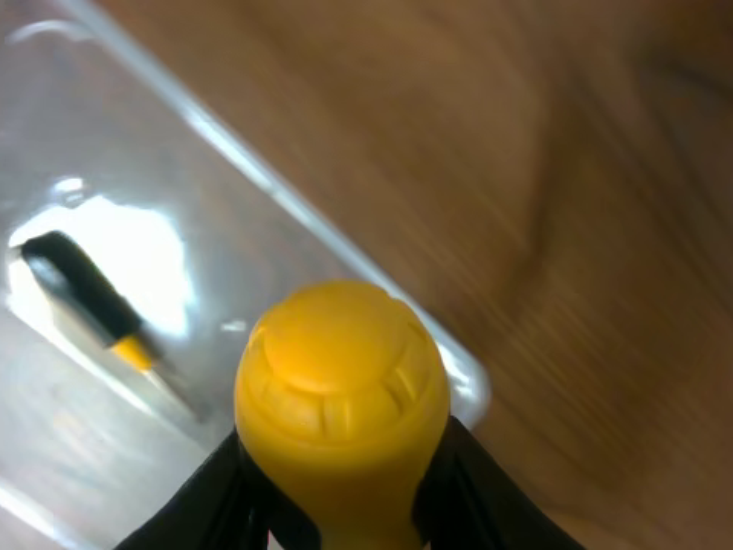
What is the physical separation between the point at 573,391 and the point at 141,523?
301 mm

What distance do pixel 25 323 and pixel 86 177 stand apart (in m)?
0.099

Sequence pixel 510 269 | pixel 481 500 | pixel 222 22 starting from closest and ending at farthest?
pixel 481 500, pixel 222 22, pixel 510 269

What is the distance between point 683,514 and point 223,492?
40.3 centimetres

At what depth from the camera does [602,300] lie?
0.321 meters

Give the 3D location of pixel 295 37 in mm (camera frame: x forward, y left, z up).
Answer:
(276, 40, 134)

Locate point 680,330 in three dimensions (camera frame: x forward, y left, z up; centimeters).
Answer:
(32.9, -20.3, -3.6)

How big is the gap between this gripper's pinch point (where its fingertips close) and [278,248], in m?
0.214

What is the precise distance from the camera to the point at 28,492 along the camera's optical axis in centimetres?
31.4

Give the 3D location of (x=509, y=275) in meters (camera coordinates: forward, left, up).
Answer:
(0.313, -0.088, 0.000)

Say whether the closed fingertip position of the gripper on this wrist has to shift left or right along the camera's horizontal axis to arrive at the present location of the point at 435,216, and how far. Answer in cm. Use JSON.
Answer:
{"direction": "right", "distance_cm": 4.7}

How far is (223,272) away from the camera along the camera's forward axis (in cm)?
29.7

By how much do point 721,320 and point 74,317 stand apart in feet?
1.347

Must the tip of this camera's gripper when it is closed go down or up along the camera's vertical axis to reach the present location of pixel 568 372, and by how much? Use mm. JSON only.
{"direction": "down", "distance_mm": 29}

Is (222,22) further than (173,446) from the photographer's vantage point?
No

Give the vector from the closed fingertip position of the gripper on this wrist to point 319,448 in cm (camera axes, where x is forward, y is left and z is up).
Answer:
(-2.4, 0.2, 1.0)

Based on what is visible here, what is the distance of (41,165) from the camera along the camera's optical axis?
277 mm

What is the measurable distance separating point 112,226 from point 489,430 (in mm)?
270

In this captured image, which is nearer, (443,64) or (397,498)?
(397,498)

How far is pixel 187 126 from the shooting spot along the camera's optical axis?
28.0 cm

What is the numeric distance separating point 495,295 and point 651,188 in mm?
114

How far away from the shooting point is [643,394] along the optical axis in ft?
1.102

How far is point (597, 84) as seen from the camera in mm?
294

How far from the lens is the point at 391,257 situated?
0.999 ft

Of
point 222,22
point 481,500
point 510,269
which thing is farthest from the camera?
point 510,269

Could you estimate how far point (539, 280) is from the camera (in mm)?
315

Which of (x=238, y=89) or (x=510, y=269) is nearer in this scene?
(x=238, y=89)
